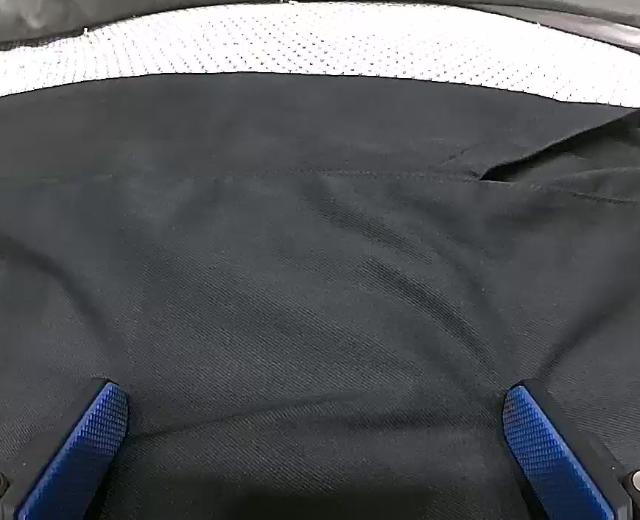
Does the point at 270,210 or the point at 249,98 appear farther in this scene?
the point at 249,98

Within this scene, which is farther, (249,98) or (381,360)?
(249,98)

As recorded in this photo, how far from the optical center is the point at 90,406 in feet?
0.341

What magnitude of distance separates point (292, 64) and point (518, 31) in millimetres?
270

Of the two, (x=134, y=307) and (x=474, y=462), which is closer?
(x=474, y=462)

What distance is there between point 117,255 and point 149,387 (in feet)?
0.189

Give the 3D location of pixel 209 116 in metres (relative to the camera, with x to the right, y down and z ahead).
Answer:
(-0.058, -0.076, 0.224)

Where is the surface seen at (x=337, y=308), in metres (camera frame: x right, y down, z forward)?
(0.006, 0.017, 0.151)

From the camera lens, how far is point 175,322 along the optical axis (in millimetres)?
147

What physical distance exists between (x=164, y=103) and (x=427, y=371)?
200mm

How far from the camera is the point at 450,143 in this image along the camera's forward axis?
0.210 meters

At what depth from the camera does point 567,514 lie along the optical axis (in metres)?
0.076

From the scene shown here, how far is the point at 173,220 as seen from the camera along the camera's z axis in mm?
174

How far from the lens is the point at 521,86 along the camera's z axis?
29.1 centimetres

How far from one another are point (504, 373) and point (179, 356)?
10.7 centimetres

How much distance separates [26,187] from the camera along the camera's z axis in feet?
0.603

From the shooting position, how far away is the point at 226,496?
11.2 centimetres
